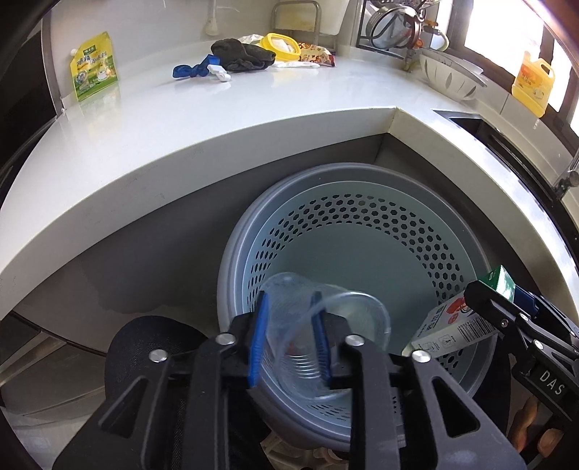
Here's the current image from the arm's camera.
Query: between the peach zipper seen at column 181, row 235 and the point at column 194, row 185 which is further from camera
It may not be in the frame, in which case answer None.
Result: None
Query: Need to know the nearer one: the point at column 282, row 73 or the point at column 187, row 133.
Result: point at column 187, row 133
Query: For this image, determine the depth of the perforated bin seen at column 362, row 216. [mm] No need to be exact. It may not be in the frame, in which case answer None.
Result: 276
